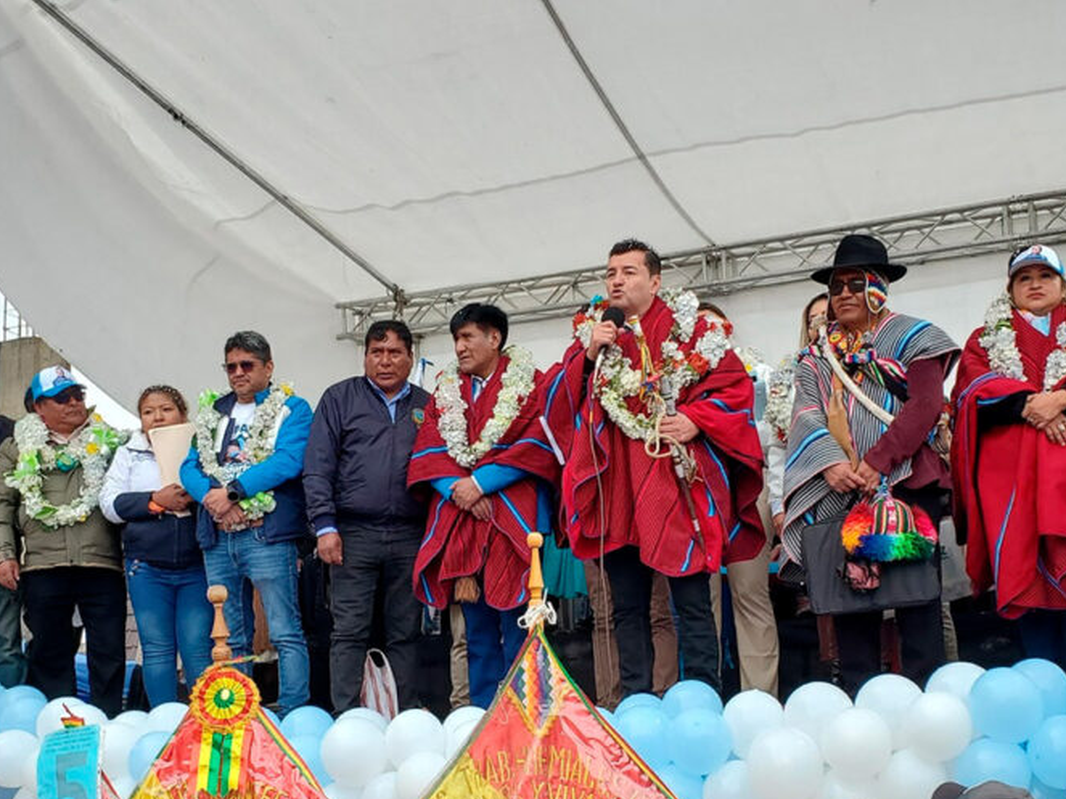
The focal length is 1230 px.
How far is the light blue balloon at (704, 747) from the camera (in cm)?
334.2
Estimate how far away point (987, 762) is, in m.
3.086
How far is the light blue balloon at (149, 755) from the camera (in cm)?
378.7
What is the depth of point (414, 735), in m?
3.619
